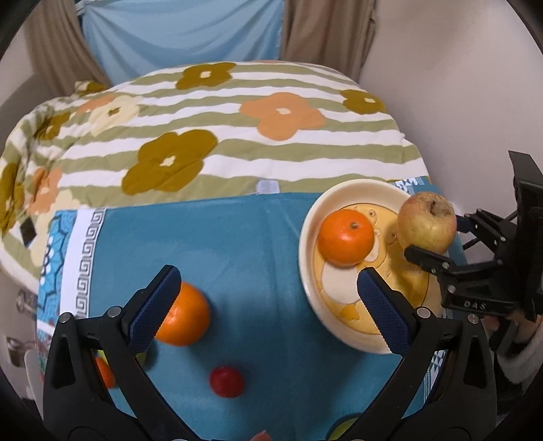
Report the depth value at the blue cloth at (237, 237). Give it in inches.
Estimated at 8.8 in.
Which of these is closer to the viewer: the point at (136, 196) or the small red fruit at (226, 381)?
That's the small red fruit at (226, 381).
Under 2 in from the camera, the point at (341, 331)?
No.
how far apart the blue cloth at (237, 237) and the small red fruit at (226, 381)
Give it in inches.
~5.8 in
